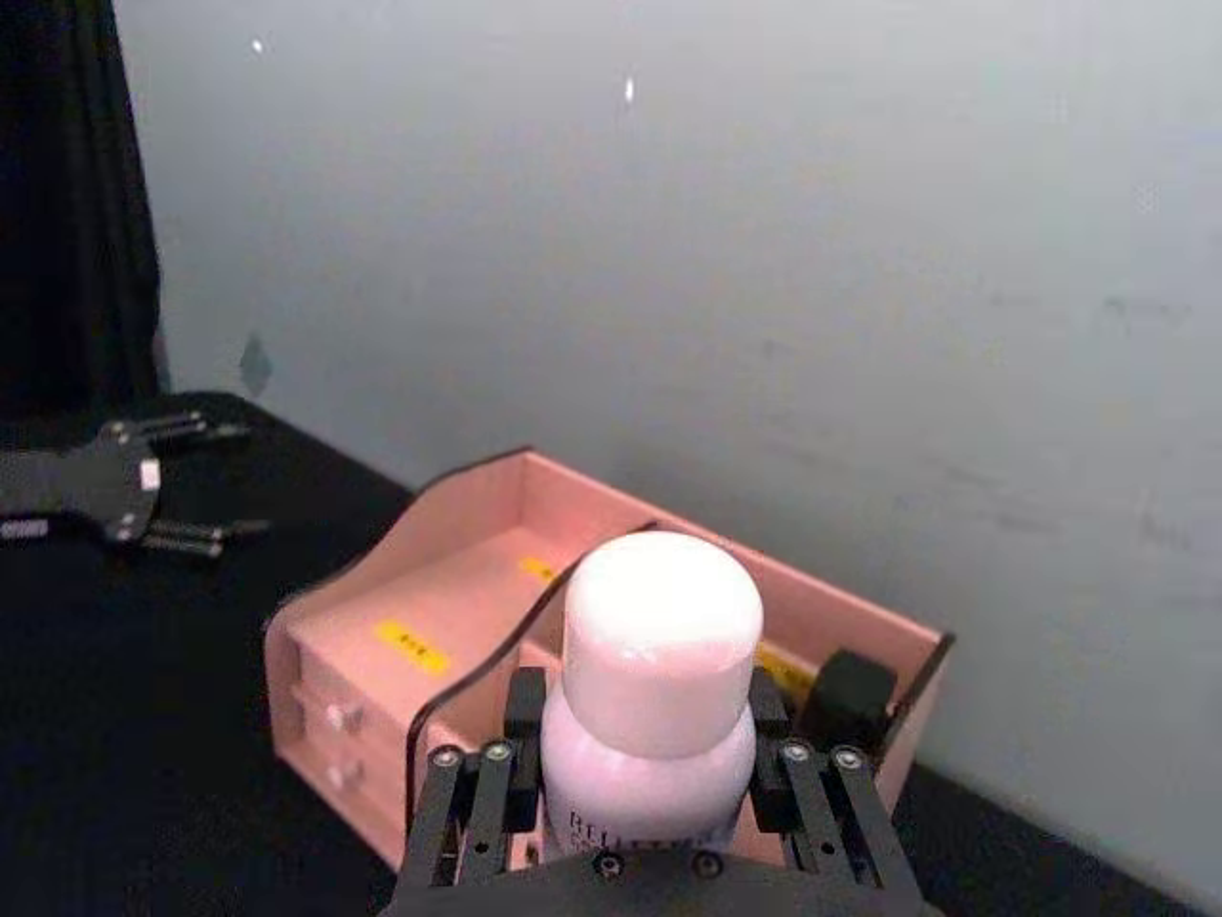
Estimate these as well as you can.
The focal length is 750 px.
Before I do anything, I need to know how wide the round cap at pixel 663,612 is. 3.1 cm
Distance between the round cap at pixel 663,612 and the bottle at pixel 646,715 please 1.7 cm
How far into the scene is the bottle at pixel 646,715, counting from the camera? 11.9 cm
